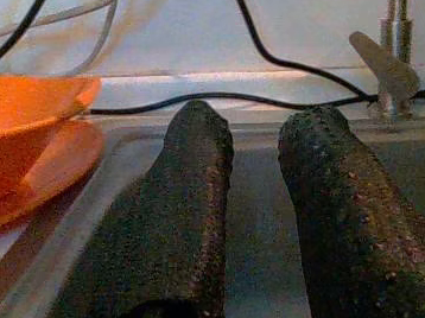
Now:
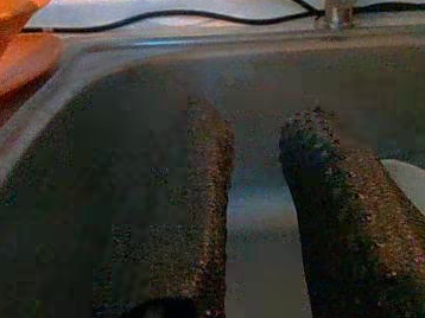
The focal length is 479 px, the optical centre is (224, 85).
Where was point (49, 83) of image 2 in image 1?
[89, 185]
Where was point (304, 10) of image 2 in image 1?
[355, 95]
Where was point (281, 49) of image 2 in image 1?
hidden
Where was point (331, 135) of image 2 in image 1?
on the gripper
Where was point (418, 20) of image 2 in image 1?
out of view
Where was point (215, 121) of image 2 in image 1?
on the gripper
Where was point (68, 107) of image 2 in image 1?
[111, 214]
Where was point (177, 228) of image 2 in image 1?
on the gripper
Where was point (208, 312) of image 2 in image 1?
on the gripper
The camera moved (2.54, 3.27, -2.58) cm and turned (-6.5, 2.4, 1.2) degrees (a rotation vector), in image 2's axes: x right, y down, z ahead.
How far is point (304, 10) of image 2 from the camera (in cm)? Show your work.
Same point in image 1: (355, 95)
Lens distortion: small
Without the rotation = (355, 95) rotated by (6.5, -2.4, -1.2) degrees = (334, 38)
Parallax in x = 334 - 304 = 30 px
Pixels from centre = 334 - 224 = 110 px
Depth = (focal length * move right - pixels from centre * move ahead) / parallax = (479 * 2.54 - 110 * (-2.58)) / 30 = (1216.66 - (-283.8)) / 30 = 1500.46 / 30 = 50.0 cm
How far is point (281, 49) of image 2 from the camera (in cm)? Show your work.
Same point in image 1: hidden, so can't triangulate
Estimated depth: about 43.1 cm
